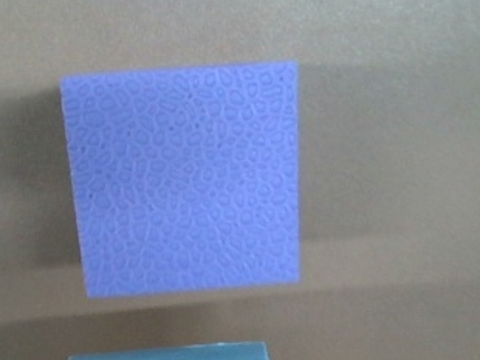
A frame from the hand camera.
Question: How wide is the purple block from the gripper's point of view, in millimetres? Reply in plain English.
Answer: Maybe 58 mm.

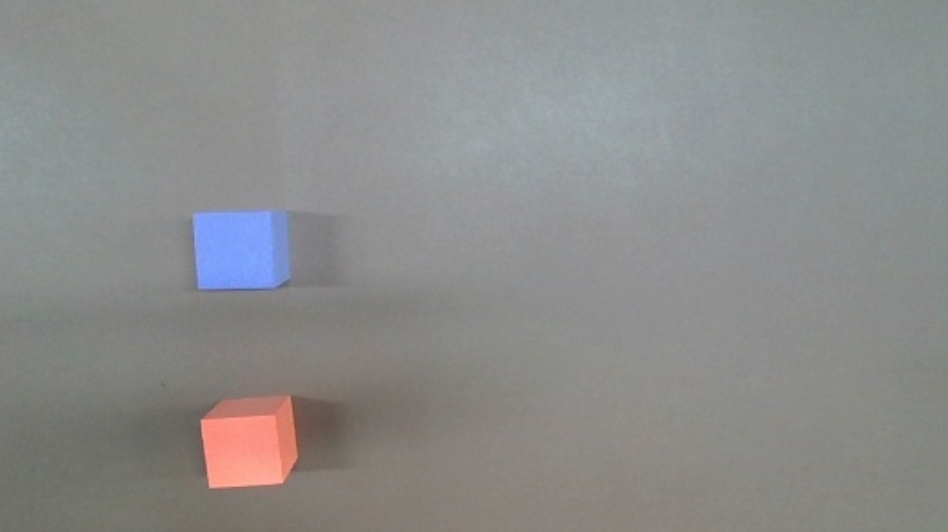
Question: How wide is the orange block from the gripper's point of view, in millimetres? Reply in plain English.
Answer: Maybe 74 mm.

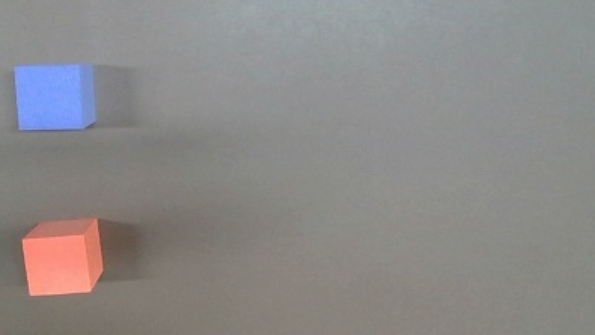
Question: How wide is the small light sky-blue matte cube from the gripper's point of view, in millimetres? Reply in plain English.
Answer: Maybe 70 mm.

